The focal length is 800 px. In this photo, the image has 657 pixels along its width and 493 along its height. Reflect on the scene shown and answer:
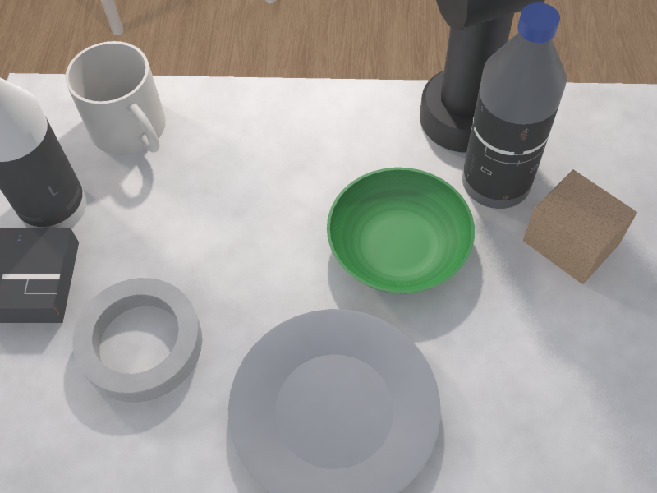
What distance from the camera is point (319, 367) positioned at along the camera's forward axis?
0.699m

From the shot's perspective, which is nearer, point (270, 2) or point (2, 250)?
point (2, 250)

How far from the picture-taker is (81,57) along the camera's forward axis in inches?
31.32

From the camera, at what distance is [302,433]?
67.0 cm

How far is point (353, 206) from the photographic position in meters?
0.770

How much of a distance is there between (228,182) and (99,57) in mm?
183

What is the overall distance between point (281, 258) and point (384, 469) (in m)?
0.224

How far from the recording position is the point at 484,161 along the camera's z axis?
0.732 meters

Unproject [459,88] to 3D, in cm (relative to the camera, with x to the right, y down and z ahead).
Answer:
(12.6, -15.2, 76.5)

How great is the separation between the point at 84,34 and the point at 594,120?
1.444m

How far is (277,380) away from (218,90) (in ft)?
1.136

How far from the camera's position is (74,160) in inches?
32.57

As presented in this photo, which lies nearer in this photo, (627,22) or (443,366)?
(443,366)

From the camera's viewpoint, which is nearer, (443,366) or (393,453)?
(393,453)

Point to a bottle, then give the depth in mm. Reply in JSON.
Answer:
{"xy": [515, 112], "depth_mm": 660}

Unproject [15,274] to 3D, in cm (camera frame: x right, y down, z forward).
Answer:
(-28.6, 2.5, 72.7)

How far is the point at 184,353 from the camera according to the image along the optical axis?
0.688m

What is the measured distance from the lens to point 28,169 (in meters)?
0.696
